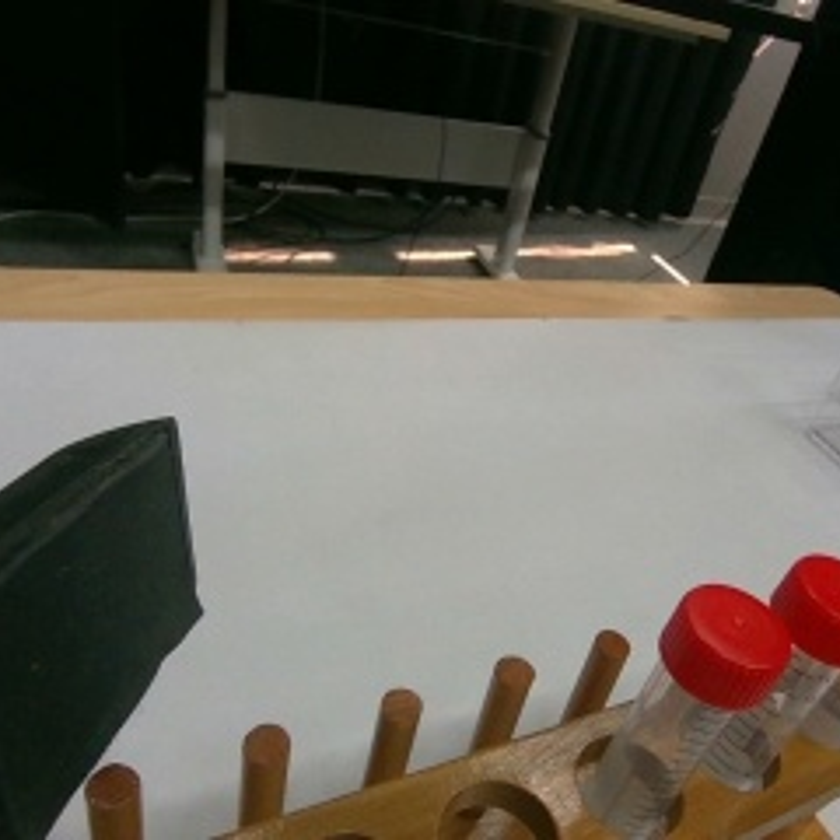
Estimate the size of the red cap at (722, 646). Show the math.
True span ≈ 2.0 cm
Endpoints: (669, 619), (778, 674)
Apparent span = √((778 - 669)² + (674 - 619)²) = 122 px
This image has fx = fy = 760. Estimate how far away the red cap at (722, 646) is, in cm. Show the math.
Depth = focal length × true span / apparent span = 760 × 2.0 / 122 = 12.5 cm
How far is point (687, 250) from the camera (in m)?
2.633
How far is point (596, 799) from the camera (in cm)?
15.1
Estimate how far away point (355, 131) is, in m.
1.724
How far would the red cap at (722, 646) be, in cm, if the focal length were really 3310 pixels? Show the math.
Depth = focal length × true span / apparent span = 3310 × 2.0 / 122 = 54.3 cm
